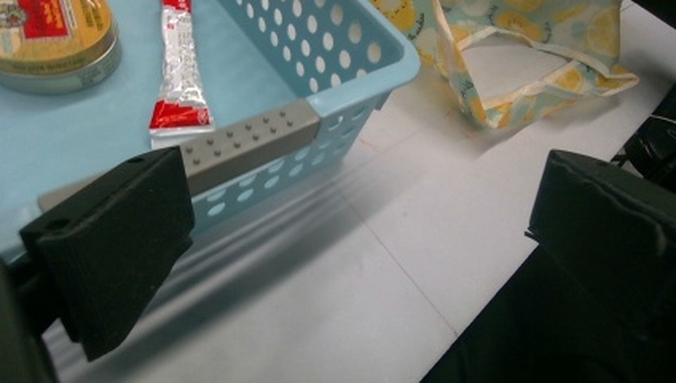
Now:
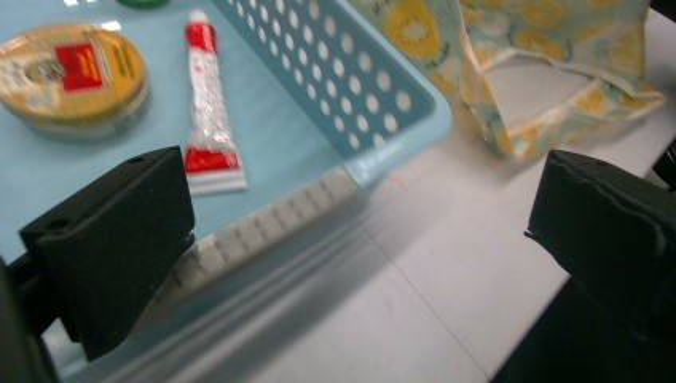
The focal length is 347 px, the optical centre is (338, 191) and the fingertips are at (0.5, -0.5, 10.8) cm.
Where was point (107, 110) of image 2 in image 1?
[71, 59]
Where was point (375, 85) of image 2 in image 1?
[347, 38]
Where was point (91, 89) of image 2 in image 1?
[54, 36]
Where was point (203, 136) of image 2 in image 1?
[173, 91]
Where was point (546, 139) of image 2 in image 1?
[520, 110]
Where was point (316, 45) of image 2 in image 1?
[291, 3]
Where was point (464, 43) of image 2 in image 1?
[437, 11]
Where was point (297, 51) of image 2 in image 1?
[272, 12]
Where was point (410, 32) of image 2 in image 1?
[387, 5]
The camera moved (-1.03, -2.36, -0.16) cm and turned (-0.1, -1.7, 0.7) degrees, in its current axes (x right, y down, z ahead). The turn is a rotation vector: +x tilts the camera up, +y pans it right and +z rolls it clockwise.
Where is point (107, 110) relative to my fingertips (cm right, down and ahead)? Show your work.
Match in image 1: (71, 59)
Lens distortion: small
Corrected for the turn = (71, 59) rotated by (0.1, 1.7, -0.7) degrees = (85, 64)
Parallax in y = 64 - 110 = -46 px
Pixels from centre = 64 - 191 = -127 px
Depth = (focal length * move down - pixels from centre * move ahead) / parallax = (347 * (-2.36) - (-127) * (-0.16)) / (-46) = (-818.92 - 20.32) / (-46) = -839.24 / (-46) = 18.2 cm
Right of the camera = (x - centre x) * depth / focal length = (107 - 338) * 18.2 / 347 = -12.1 cm
Down from the camera = (y - centre y) * depth / focal length = (110 - 191) * 18.2 / 347 = -4.2 cm
Offset = (right, down, depth) - fingertips = (-12.1, -4.2, 18.2) - (0.5, -0.5, 10.8) = (-12.6, -3.7, 7.4) cm
Would closing now pinch that exact spot? no
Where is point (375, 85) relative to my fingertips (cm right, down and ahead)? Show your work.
Match in image 1: (347, 38)
Lens distortion: small
Corrected for the turn = (347, 38) rotated by (0.1, 1.7, -0.7) degrees = (355, 37)
Parallax in y = 37 - 85 = -48 px
Pixels from centre = 37 - 191 = -154 px
Depth = (focal length * move down - pixels from centre * move ahead) / parallax = (347 * (-2.36) - (-154) * (-0.16)) / (-48) = (-818.92 - 24.64) / (-48) = -843.56 / (-48) = 17.6 cm
Right of the camera = (x - centre x) * depth / focal length = (375 - 338) * 17.6 / 347 = 1.9 cm
Down from the camera = (y - centre y) * depth / focal length = (85 - 191) * 17.6 / 347 = -5.4 cm
Offset = (right, down, depth) - fingertips = (1.9, -5.4, 17.6) - (0.5, -0.5, 10.8) = (1.4, -4.9, 6.8) cm
Would closing now pinch that exact spot? no
